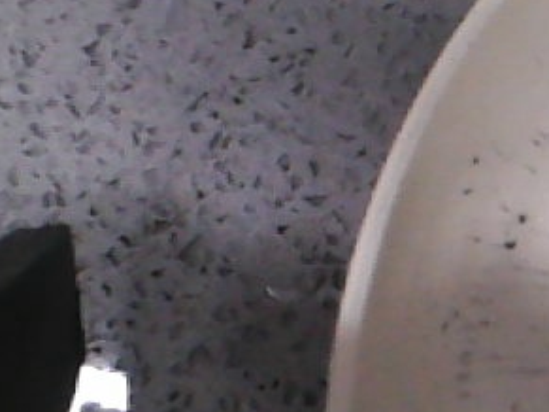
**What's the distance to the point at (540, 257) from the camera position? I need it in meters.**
Somewhere near 0.144 meters.

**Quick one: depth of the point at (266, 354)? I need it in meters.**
Depth: 0.150 meters.

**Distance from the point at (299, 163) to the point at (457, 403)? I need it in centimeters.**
Estimated: 4.4 centimeters.

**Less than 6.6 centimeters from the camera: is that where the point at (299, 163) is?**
No

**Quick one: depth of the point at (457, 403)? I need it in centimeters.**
14.5 centimeters or so.

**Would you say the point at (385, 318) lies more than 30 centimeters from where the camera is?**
No

